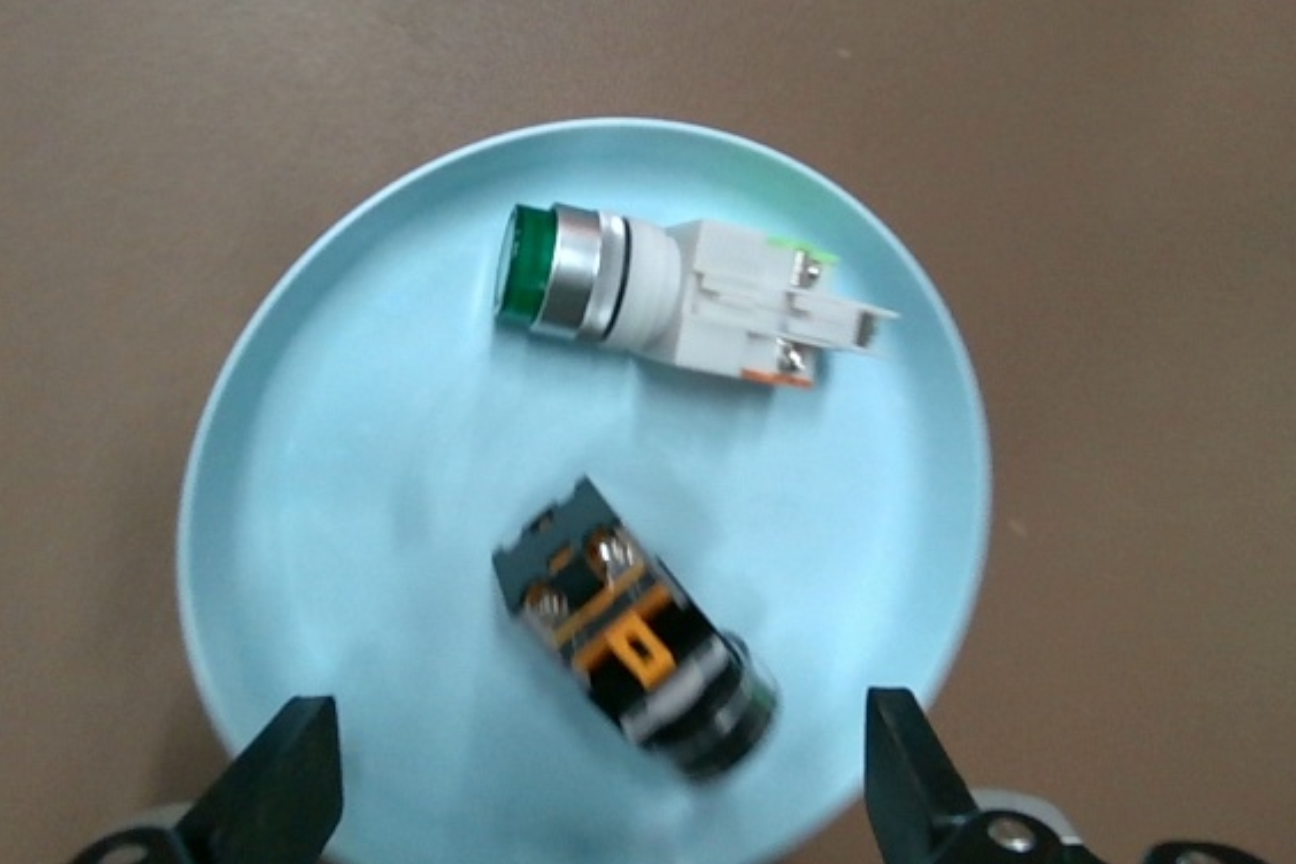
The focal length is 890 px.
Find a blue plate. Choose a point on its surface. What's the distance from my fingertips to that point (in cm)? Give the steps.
Where the fingertips would meet: at (608, 712), depth ≈ 16.4 cm
Blue plate: at (384, 435), depth ≈ 19.2 cm
Ahead = object depth - fingertip depth = 19.2 - 16.4 = 2.8 cm
Right of the fingertips ≈ -5.0 cm
Down from the fingertips ≈ -4.9 cm
Total distance = √(ahead² + right² + down²) = √(2.8² + (-5.0)² + (-4.9)²) = 7.5 cm
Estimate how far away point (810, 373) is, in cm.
19.0
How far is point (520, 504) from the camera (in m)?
0.204
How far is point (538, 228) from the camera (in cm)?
17.8
